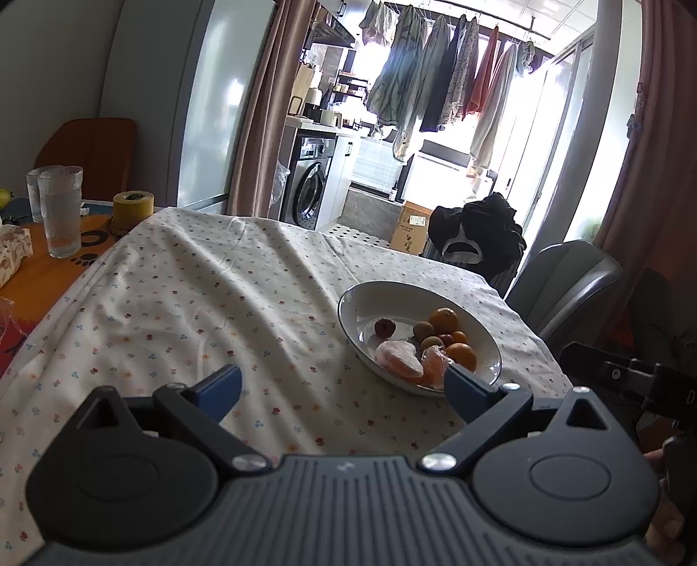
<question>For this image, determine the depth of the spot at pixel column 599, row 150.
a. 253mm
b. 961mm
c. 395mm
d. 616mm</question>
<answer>b</answer>
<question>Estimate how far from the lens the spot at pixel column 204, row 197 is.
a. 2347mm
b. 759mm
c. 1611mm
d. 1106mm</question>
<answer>d</answer>
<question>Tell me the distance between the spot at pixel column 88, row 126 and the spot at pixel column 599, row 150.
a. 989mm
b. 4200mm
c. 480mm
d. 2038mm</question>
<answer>d</answer>
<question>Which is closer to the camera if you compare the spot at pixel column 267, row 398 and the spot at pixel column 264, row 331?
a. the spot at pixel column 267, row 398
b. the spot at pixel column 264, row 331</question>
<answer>a</answer>
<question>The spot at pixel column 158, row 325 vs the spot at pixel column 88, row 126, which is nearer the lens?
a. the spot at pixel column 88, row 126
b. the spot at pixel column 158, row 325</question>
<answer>b</answer>
